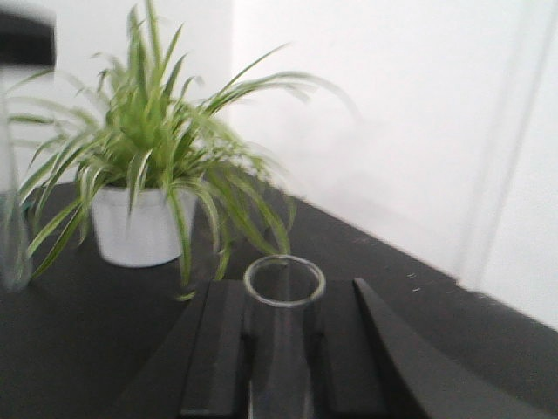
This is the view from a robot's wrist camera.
[request] Need depth of point <449, 149> from the camera.
[reply] 68.5 cm
[request] Estimate the camera's range to point <98, 40>.
[reply] 90.9 cm
[request] How far away from the viewer does point <528, 230> sit?
[reply] 61.1 cm
